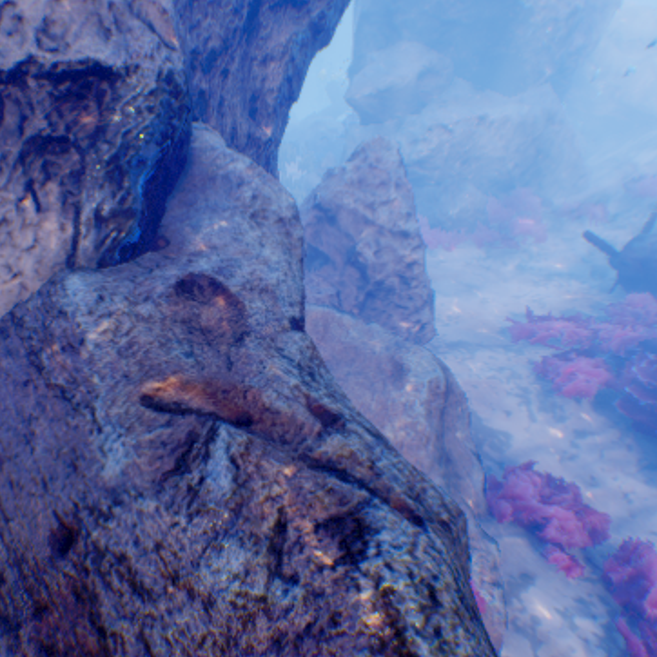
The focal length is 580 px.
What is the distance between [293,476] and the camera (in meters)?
2.89

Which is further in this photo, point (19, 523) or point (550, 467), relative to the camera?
point (550, 467)

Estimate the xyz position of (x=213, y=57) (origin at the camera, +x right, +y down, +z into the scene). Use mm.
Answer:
(-1410, -3246, 6895)

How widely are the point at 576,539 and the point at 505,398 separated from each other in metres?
3.41

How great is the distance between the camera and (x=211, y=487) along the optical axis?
2.78 meters

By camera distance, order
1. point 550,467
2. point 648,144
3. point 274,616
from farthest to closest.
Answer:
point 648,144
point 550,467
point 274,616

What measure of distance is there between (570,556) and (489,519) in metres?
1.01

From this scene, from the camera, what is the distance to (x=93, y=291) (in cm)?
389

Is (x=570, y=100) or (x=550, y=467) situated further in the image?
(x=570, y=100)

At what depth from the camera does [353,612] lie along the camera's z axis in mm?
2431

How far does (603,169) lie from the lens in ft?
76.4

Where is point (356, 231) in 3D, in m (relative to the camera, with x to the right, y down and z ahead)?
(0.46, -1.80, 11.03)

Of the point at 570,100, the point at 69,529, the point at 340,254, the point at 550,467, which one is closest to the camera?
the point at 69,529

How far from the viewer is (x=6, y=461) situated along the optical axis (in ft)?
10.6

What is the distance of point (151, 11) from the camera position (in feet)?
15.4

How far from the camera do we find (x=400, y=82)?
19672 millimetres

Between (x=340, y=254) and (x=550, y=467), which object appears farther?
(x=340, y=254)

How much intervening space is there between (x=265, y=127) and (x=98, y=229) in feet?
14.3

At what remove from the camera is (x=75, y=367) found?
136 inches

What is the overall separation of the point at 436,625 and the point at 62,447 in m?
2.14

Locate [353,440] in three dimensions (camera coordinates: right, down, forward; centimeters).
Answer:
(13, 66, 346)

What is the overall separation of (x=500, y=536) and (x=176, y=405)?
229 inches

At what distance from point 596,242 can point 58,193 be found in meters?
13.4
